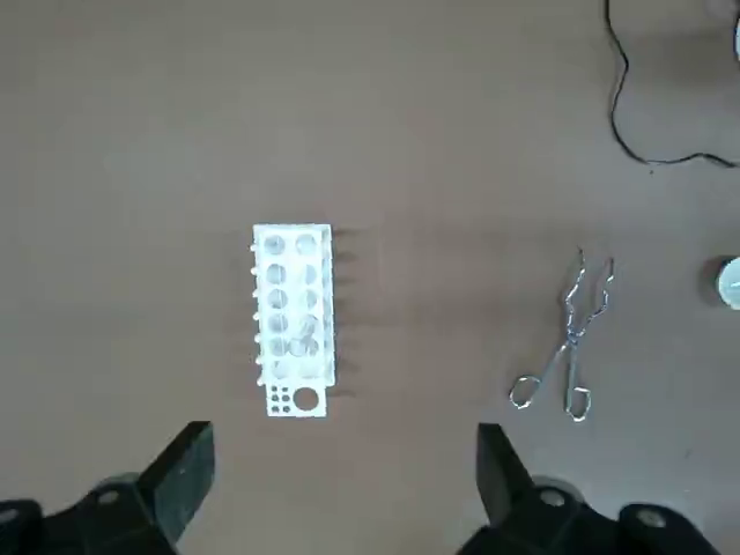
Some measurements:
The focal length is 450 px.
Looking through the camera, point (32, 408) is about 64 centimeters away.
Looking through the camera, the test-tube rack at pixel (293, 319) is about 51 centimeters away.
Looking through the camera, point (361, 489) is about 65 centimeters away.
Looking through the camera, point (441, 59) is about 54 centimeters away.
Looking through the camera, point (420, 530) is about 66 centimeters away.
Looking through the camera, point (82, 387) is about 64 centimeters away.
